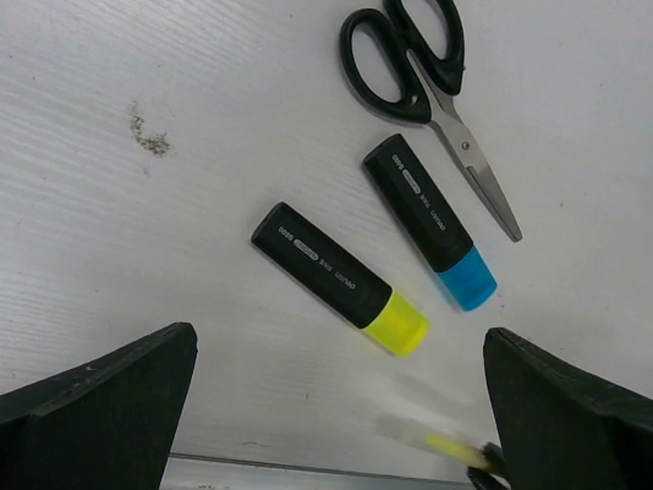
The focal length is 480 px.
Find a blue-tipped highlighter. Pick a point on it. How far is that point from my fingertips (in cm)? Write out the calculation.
Where the fingertips would meet: pixel (336, 334), depth ≈ 14.9 cm
Blue-tipped highlighter: pixel (393, 165), depth ≈ 23.1 cm
Forward = object depth - fingertip depth = 23.1 - 14.9 = 8.2 cm
Right of the fingertips ≈ 2.4 cm
Down from the fingertips ≈ -7.2 cm
Total distance = sqrt(forward^2 + right^2 + down^2) = sqrt(8.2^2 + 2.4^2 + (-7.2)^2) = 11.2 cm
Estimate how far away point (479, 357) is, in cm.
29.9
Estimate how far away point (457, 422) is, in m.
0.30
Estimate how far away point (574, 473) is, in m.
0.09
